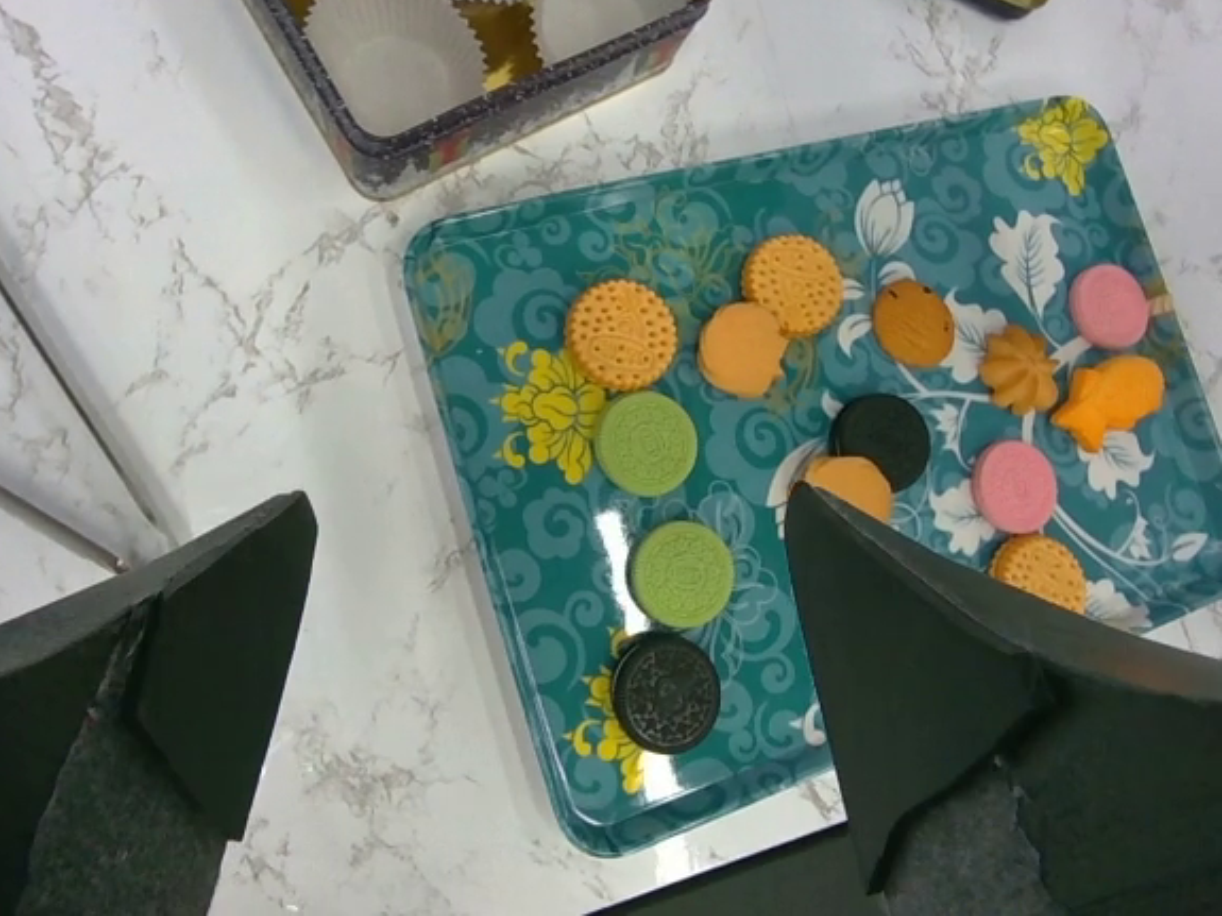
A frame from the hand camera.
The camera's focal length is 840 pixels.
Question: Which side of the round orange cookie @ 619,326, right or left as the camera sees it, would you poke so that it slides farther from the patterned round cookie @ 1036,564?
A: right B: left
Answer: A

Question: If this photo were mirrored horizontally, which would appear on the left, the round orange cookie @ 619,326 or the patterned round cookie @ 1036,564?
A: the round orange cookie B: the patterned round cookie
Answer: B

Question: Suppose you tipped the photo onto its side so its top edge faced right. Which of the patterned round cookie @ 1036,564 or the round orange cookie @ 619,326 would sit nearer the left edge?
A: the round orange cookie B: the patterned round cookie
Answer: B

